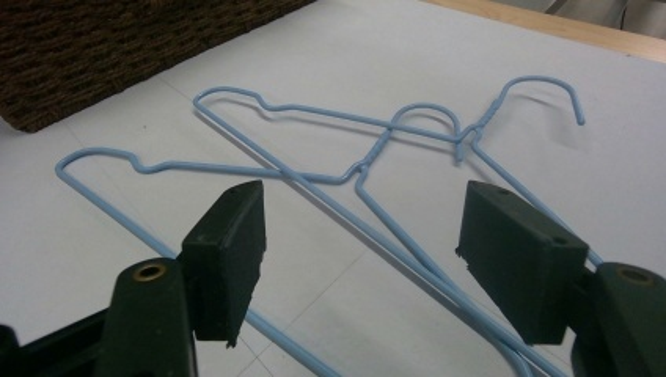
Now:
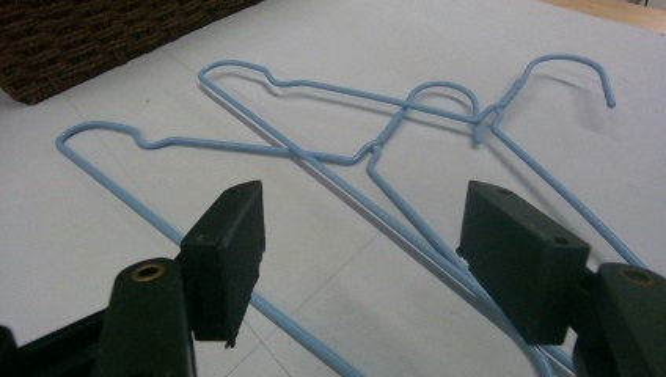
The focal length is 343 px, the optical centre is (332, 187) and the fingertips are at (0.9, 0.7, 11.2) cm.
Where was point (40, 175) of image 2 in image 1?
[40, 200]
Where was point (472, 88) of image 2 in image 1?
[452, 109]
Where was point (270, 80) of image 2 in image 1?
[263, 105]
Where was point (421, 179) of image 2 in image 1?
[407, 197]
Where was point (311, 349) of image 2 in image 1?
[304, 362]
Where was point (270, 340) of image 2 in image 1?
[265, 354]
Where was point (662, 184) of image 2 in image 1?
[631, 196]
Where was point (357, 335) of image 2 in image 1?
[347, 347]
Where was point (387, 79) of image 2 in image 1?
[373, 102]
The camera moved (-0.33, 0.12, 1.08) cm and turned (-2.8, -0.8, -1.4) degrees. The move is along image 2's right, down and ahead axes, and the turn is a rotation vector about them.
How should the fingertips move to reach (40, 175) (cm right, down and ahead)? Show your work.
Same point in image 1: (40, 200)
Lens distortion: small
Without the rotation = (40, 200) rotated by (2.8, 0.8, 1.4) degrees = (48, 176)
Disparity in x = 48 - 40 = 8 px, too small to triangulate
Depth by eye ~ 22.9 cm
Right of the camera ~ -19.8 cm
Down from the camera ~ -0.9 cm
From the fingertips = (right, down, depth) - fingertips = (-19.8, -0.9, 22.9) - (0.9, 0.7, 11.2) = (-20.7, -1.6, 11.7) cm
If I closed now, would that point be between the fingertips? no
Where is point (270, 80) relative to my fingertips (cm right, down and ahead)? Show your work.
Same point in image 1: (263, 105)
Lens distortion: small
Without the rotation = (263, 105) rotated by (2.8, 0.8, 1.4) degrees = (269, 86)
Disparity in y = 86 - 80 = 6 px, too small to triangulate
Depth by eye ~ 26.7 cm
Right of the camera = (x - centre x) * depth / focal length = (270 - 332) * 26.7 / 343 = -4.8 cm
Down from the camera = (y - centre y) * depth / focal length = (80 - 187) * 26.7 / 343 = -8.3 cm
From the fingertips = (right, down, depth) - fingertips = (-4.8, -8.3, 26.7) - (0.9, 0.7, 11.2) = (-5.7, -9.0, 15.5) cm
If I closed now, would that point be between the fingertips? no
